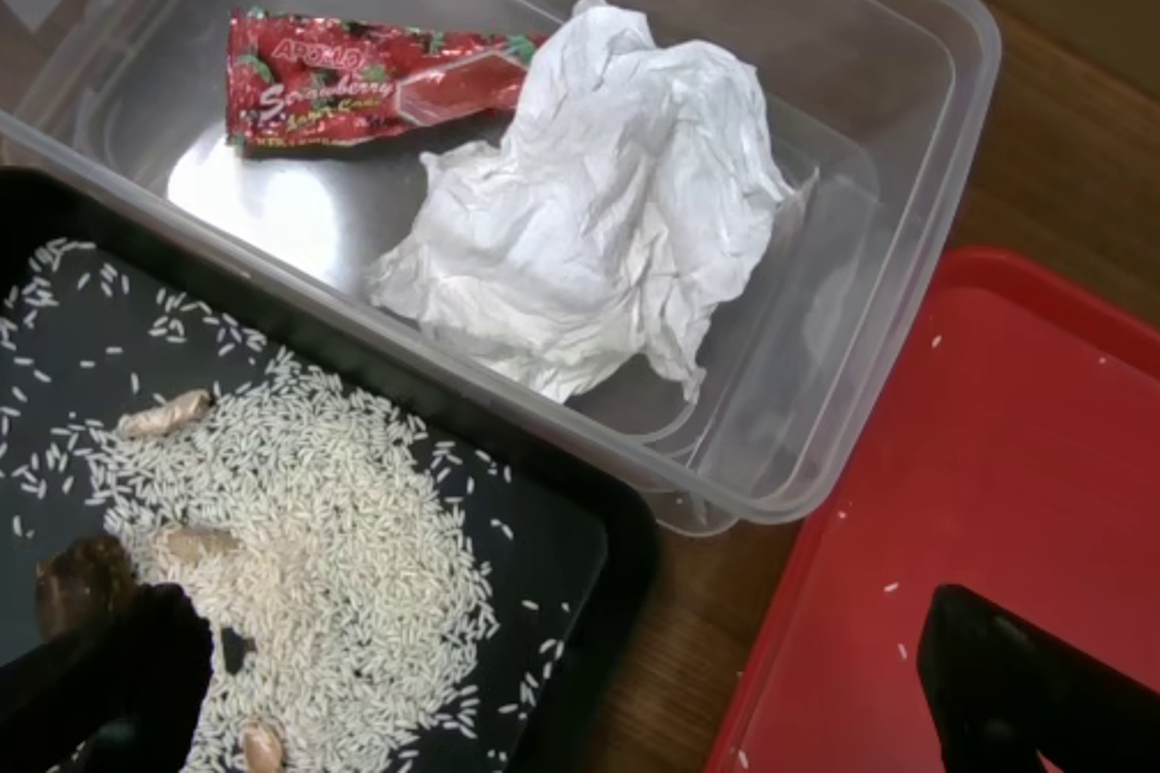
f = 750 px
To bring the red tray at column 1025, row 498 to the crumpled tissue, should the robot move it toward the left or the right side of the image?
left
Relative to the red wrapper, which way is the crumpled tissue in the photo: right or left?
right
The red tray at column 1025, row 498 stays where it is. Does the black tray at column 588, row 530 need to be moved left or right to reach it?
right
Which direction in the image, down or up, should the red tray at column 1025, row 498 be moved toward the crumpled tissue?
up
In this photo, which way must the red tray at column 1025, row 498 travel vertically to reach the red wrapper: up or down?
up
